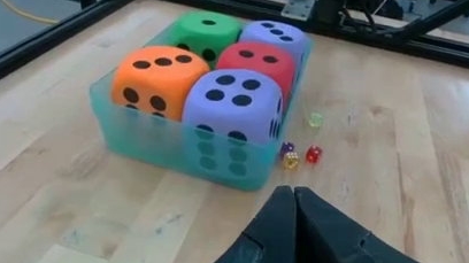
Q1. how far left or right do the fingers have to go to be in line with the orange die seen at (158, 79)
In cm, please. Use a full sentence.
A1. The sideways correction needed to align the end effector with the orange die seen at (158, 79) is 10.4 cm to the left.

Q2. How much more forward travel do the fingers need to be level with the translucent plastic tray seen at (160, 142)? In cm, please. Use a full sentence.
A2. The approach-axis offset between the TCP and the translucent plastic tray seen at (160, 142) is 22.7 cm.

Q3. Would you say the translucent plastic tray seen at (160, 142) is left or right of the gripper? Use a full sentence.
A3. The translucent plastic tray seen at (160, 142) lies to the gripper's left.

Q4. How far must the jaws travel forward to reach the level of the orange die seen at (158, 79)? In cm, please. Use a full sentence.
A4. The forward offset of the orange die seen at (158, 79) from the gripper's fingertips along the approach axis is 24.4 cm.

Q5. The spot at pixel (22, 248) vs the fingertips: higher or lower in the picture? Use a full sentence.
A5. In the picture, the spot at pixel (22, 248) appears lower than the fingertips.

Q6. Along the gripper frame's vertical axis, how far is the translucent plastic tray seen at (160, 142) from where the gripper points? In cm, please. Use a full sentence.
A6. The gripper's vertical error to the translucent plastic tray seen at (160, 142), expressed in its own frame, is 7.0 cm down.

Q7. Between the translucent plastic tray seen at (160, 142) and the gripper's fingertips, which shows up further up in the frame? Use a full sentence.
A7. In the frame, the translucent plastic tray seen at (160, 142) appears further up.

